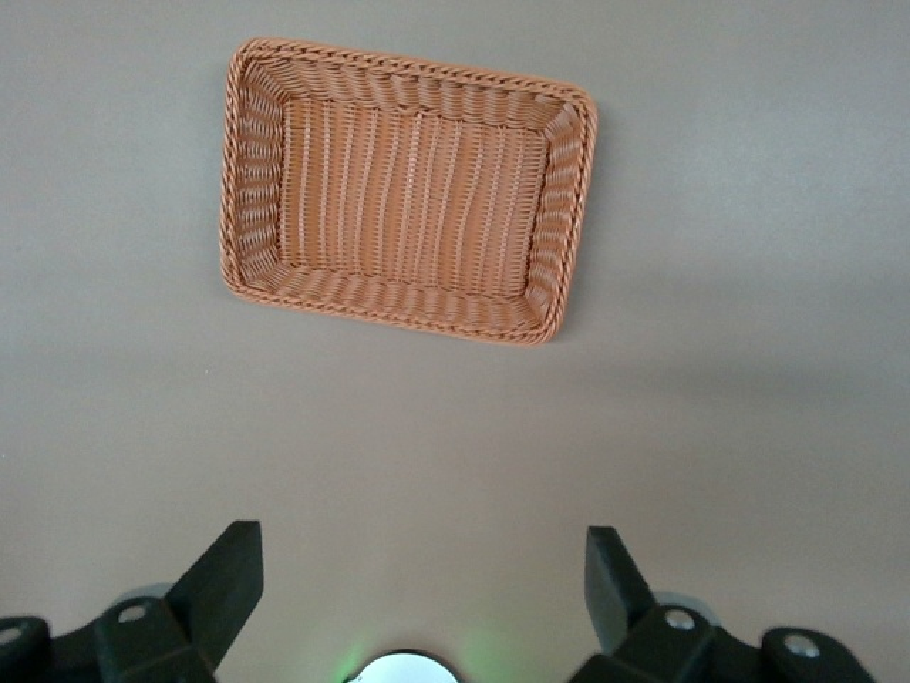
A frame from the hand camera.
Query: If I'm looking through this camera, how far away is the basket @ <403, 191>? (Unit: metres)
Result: 0.580 metres
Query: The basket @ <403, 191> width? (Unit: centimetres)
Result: 34.4 centimetres
